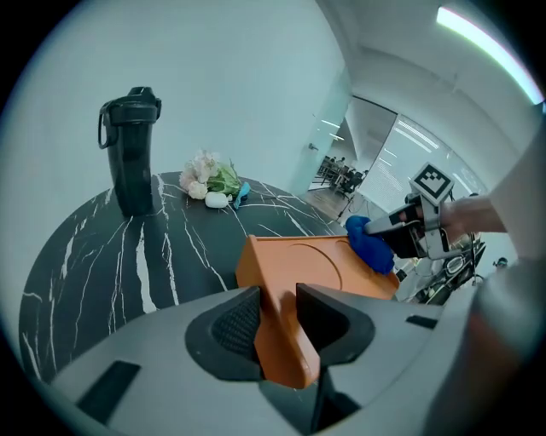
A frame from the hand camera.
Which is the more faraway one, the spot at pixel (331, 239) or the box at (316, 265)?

The spot at pixel (331, 239).

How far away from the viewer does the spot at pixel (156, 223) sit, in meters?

Its depth is about 0.182 m.

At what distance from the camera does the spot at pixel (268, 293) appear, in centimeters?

Close to 10.5 cm.

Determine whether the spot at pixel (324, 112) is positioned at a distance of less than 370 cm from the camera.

Yes

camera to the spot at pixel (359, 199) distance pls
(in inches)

It's about 70.8 in away.

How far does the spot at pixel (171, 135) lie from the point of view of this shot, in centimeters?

It's roughly 56.8 cm from the lens.

